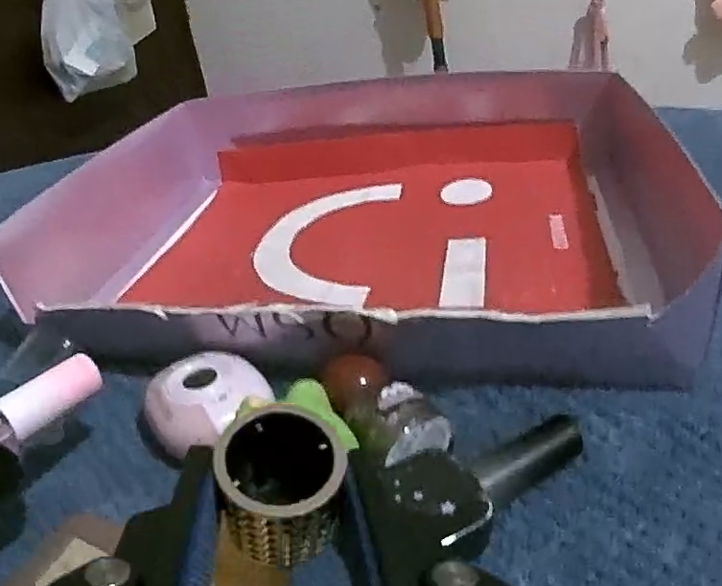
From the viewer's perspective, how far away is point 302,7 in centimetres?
138.6

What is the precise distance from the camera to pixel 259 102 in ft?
1.331

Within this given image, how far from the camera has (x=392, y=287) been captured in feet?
0.944

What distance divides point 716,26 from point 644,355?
135.9 cm

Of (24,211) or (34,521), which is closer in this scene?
(34,521)

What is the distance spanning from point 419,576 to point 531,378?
14.7 centimetres

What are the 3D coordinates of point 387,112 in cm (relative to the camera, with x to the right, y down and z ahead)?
(2.0, -12.3, 39.0)

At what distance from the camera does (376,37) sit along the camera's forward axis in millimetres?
1389

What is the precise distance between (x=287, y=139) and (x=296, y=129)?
1.1 cm

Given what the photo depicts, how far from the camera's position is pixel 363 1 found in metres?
1.342

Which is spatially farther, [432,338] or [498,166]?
[498,166]

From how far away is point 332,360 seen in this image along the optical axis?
0.223 metres

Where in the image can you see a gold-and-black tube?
(276,496)

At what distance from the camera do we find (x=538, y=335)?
19.4cm

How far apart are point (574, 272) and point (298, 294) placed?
0.137m

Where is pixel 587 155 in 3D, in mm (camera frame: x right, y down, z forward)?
(152, -91, 365)

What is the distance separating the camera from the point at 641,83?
125.3cm

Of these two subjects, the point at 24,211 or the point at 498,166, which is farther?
the point at 498,166
